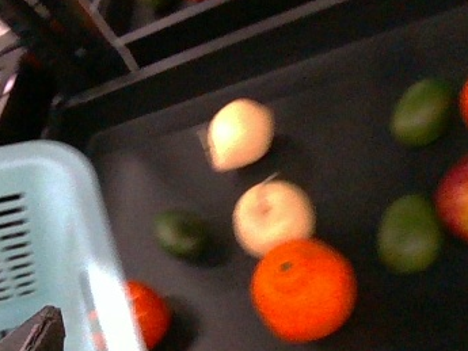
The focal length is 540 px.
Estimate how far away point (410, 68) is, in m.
0.662
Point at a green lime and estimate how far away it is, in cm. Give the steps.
Pixel: (422, 111)
Edges: (396, 105), (450, 119)
Apparent size = sqrt((450 - 396)^2 + (119 - 105)^2) = 56 px
Physical size ≈ 5.8 cm
Depth = focal length * physical size / apparent size = 540 * 5.8 / 56 = 55.9 cm
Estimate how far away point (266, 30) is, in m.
0.728
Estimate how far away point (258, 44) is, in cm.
74.2
